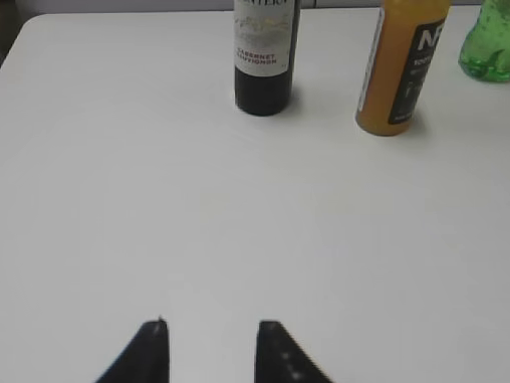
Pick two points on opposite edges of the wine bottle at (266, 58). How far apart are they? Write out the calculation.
Actual size: about 5.9 cm
Edge pixels: (234, 58), (293, 58)
Size in the image = 293 - 234 = 59 px
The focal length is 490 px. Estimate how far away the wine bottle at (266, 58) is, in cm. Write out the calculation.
Distance from the camera = focal length * actual size / size in the image = 490 * 5.9 / 59 = 49.0 cm
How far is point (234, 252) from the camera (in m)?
0.422
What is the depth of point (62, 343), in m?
0.381
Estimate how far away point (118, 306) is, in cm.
39.8
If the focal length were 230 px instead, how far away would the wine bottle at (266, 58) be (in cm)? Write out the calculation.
Distance from the camera = focal length * actual size / size in the image = 230 * 5.9 / 59 = 23.0 cm
